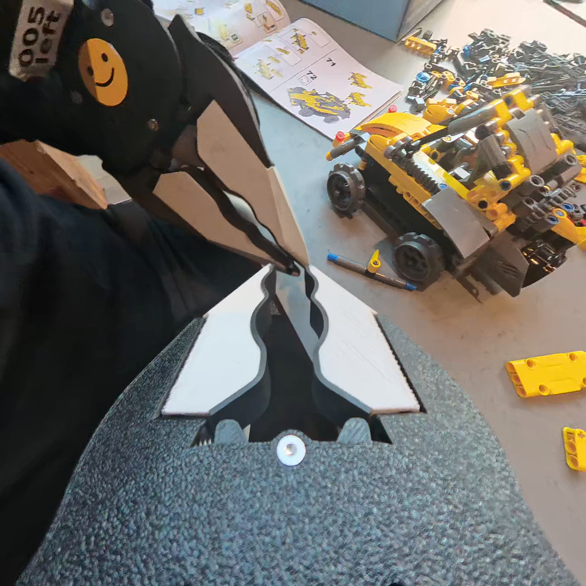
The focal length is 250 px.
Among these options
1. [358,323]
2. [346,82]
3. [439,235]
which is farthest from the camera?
[346,82]

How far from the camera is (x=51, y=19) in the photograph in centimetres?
10.2

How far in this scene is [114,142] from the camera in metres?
0.14

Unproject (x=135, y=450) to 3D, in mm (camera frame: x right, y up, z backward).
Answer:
(-35, -35, -55)

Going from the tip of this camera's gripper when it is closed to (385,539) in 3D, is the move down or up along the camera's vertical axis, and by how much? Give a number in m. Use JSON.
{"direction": "down", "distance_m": 0.054}

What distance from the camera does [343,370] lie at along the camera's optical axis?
7.4 cm

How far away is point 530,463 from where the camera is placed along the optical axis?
153 mm

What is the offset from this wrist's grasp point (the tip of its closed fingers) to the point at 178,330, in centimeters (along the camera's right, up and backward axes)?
(-12.3, -5.5, -11.1)

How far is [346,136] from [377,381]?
221mm

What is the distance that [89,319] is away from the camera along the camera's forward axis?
0.569 ft

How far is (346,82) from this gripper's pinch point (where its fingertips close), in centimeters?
27.7

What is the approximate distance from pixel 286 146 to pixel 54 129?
216 millimetres

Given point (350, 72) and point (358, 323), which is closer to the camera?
point (358, 323)

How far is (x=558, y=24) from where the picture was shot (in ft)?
1.17

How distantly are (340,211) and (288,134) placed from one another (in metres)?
0.11

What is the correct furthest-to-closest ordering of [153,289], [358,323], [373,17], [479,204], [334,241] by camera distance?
1. [373,17]
2. [153,289]
3. [334,241]
4. [479,204]
5. [358,323]

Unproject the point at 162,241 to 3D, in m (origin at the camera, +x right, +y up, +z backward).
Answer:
(-0.161, 0.063, -0.305)

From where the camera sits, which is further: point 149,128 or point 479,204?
point 479,204

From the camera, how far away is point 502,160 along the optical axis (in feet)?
0.44

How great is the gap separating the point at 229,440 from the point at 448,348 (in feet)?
0.58

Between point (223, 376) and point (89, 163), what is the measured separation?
150.5 centimetres

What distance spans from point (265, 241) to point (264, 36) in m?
0.33

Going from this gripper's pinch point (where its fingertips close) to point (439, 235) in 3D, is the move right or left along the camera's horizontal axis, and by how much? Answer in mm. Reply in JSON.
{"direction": "right", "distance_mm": 108}

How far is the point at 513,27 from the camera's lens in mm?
350

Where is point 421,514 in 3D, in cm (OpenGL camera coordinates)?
(2.2, -3.9, -4.3)

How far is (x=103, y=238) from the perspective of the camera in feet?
0.74
